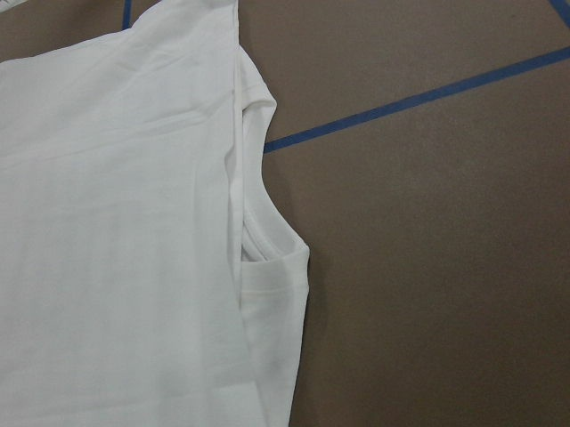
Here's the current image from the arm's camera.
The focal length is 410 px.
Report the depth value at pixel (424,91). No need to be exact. 32 centimeters
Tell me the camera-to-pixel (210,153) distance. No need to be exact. 35 centimeters
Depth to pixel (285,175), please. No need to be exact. 32 centimeters
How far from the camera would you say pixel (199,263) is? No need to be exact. 30 centimeters
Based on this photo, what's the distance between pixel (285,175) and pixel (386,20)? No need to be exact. 17 centimeters
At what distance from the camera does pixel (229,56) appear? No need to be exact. 40 centimeters
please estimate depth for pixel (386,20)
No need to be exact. 36 centimeters
